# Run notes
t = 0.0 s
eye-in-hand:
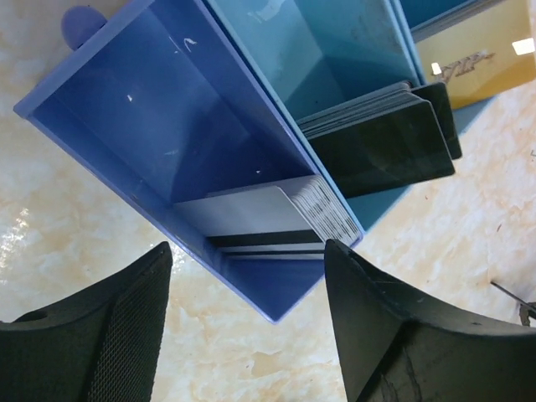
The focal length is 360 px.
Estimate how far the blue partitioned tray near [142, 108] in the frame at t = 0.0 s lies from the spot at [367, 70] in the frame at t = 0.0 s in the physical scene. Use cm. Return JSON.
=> {"value_cm": 13}
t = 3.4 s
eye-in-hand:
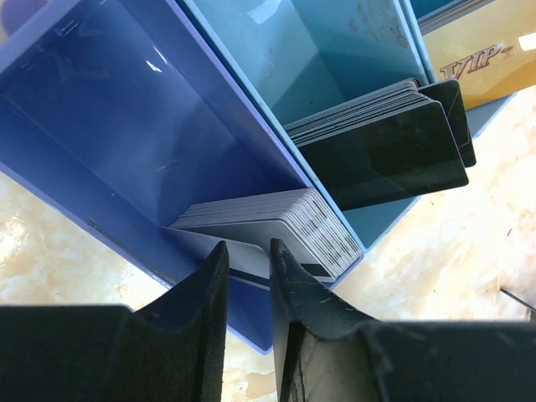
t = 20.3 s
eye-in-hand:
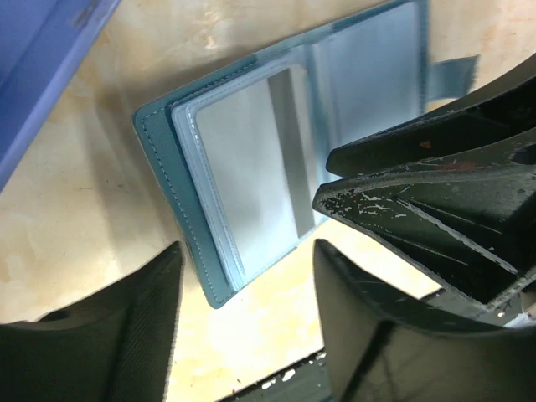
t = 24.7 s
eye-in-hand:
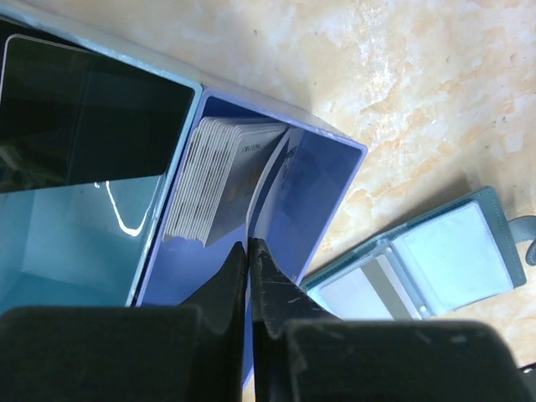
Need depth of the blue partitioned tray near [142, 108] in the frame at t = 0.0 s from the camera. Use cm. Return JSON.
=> {"value_cm": 20}
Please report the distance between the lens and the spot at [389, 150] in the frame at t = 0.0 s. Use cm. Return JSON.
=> {"value_cm": 20}
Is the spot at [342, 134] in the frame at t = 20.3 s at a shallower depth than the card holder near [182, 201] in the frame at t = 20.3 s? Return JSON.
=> {"value": false}
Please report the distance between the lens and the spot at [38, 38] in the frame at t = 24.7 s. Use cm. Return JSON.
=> {"value_cm": 11}
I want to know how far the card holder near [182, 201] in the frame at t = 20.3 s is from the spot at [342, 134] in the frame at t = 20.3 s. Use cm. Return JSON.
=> {"value_cm": 9}
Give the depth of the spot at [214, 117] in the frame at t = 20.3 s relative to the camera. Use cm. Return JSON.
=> {"value_cm": 14}
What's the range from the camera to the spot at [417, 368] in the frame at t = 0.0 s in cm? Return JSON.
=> {"value_cm": 7}
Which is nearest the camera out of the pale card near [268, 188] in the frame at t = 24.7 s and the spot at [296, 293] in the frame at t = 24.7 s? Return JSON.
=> {"value": "spot at [296, 293] in the frame at t = 24.7 s"}
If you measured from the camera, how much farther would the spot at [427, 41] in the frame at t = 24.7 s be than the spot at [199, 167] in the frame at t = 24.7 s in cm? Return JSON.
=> {"value_cm": 7}
